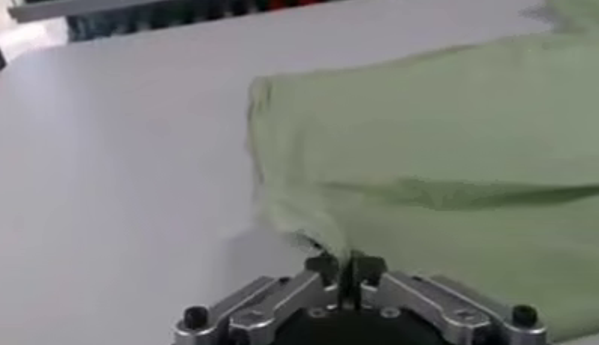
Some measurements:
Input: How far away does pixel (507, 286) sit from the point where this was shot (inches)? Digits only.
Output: 11
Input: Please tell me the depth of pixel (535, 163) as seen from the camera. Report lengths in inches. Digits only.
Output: 14
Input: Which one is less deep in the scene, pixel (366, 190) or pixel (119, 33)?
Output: pixel (366, 190)
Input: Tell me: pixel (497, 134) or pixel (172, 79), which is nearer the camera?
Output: pixel (497, 134)
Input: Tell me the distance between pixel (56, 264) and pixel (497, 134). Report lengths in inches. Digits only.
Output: 14
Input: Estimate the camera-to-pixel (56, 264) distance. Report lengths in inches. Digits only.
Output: 14
